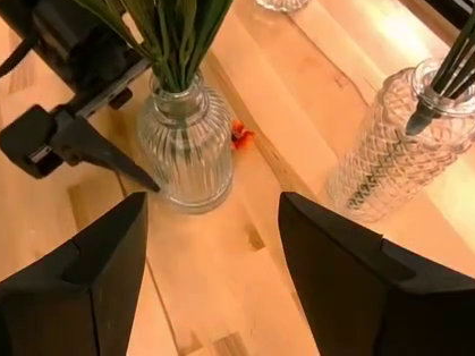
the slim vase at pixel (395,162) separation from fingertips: 14.1 centimetres.
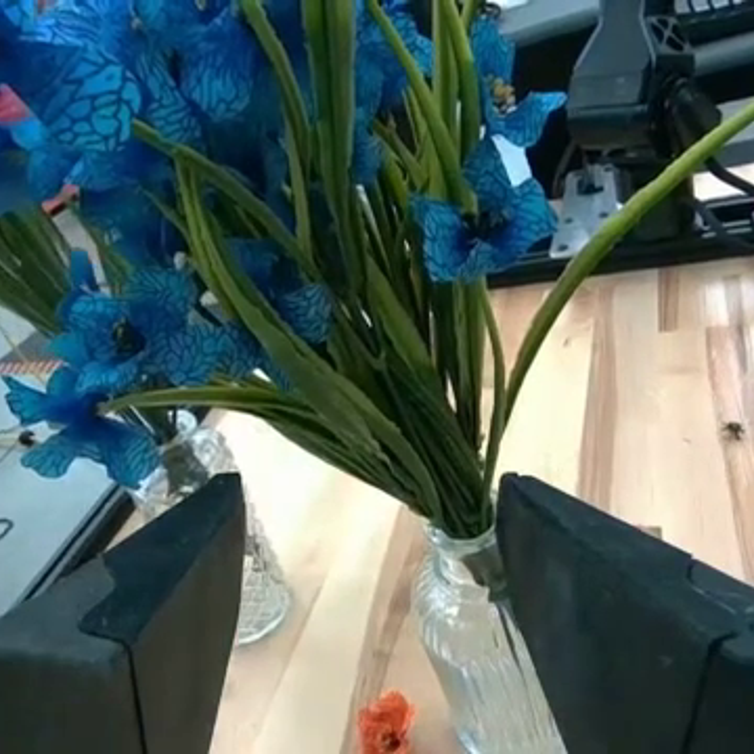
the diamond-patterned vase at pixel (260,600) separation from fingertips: 28.1 centimetres.
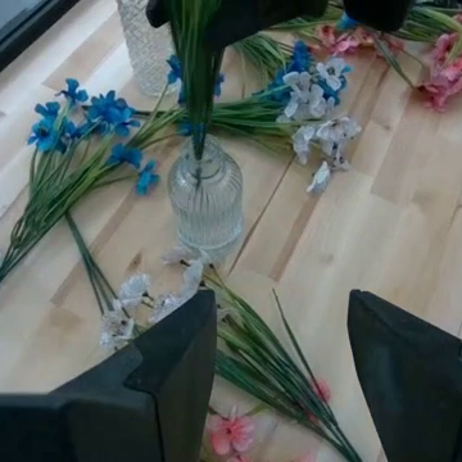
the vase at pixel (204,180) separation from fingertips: 21.7 centimetres.
